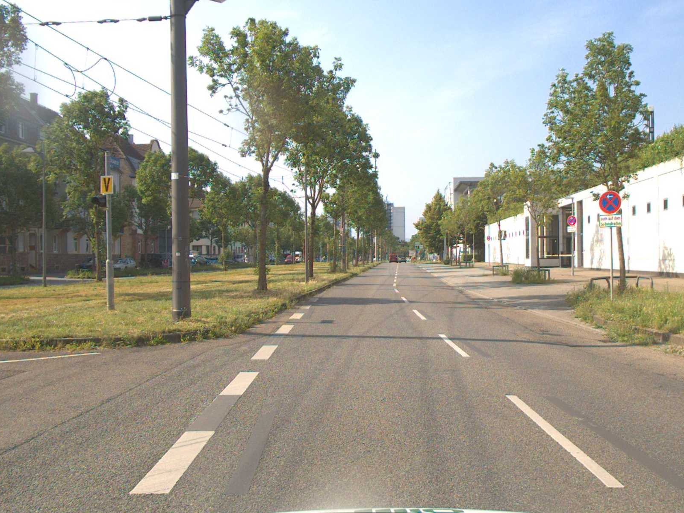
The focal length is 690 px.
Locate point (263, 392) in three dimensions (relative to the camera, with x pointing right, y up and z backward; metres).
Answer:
(-0.91, -1.51, -8.06)

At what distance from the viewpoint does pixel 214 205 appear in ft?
199

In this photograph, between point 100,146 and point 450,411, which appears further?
point 100,146

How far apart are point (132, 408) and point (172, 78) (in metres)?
7.82

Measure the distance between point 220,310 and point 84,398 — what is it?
9759 millimetres

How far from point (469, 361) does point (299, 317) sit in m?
7.98

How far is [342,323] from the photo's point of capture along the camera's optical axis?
1621 cm

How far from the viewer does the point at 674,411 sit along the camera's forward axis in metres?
6.98

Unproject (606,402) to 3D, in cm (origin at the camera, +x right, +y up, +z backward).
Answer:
(291, -153, -748)

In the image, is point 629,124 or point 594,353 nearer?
point 594,353

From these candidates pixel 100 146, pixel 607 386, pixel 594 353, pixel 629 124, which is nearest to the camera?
pixel 607 386

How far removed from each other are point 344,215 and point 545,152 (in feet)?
91.4

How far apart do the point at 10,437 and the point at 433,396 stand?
4210 millimetres

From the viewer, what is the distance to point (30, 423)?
21.5ft

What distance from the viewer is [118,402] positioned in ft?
24.6

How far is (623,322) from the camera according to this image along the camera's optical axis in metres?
14.6

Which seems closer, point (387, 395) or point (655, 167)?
point (387, 395)

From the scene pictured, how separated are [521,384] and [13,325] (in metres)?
11.2

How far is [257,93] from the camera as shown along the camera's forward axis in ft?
67.3

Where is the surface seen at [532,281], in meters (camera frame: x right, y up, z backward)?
(9.36, -1.17, -33.56)

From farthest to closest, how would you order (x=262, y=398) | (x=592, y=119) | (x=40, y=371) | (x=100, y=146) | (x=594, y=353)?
1. (x=100, y=146)
2. (x=592, y=119)
3. (x=594, y=353)
4. (x=40, y=371)
5. (x=262, y=398)

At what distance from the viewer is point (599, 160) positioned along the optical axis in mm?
22710

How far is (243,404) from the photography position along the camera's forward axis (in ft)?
24.1
